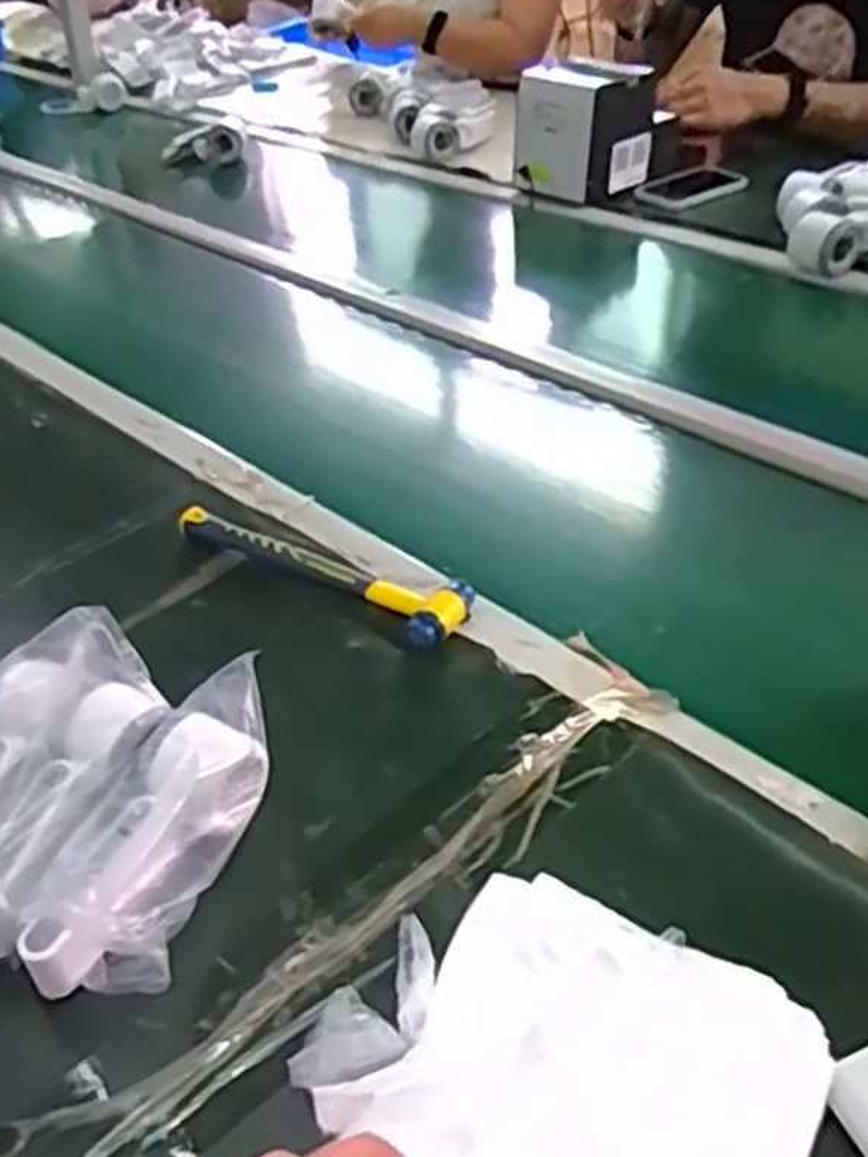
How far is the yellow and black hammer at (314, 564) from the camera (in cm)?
77.0
